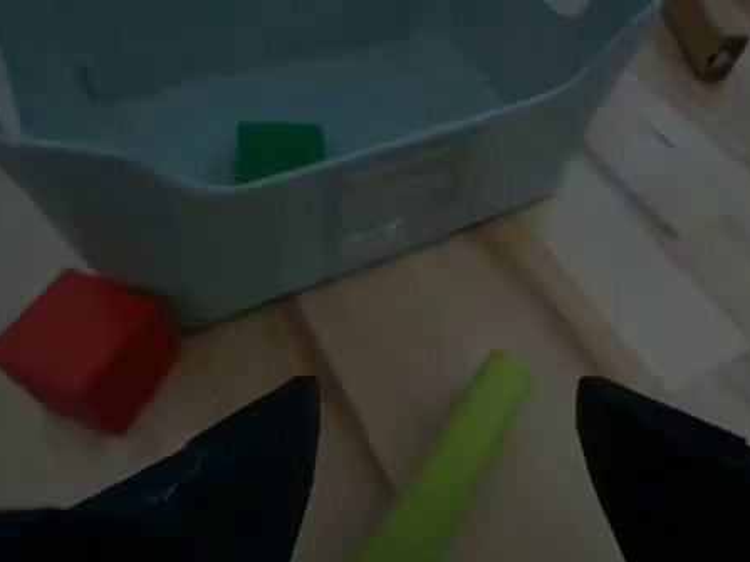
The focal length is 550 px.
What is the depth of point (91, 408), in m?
0.14
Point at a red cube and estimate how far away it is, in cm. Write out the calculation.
Location: (88, 349)
Opposite edges: (34, 302), (153, 393)
Size in pixels = √((153 − 34)² + (393 − 302)²) = 150 px
Physical size ≈ 3.9 cm
Distance from the camera = focal length × physical size ÷ size in pixels = 550 × 3.9 ÷ 150 = 14.3 cm
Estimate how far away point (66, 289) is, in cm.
14.6
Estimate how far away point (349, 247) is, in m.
0.17
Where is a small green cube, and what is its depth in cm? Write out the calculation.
Location: (279, 145)
Opposite edges: (237, 151), (322, 151)
Size in pixels = 322 − 237 = 85 px
Physical size ≈ 3.1 cm
Distance from the camera = focal length × physical size ÷ size in pixels = 550 × 3.1 ÷ 85 = 20.1 cm
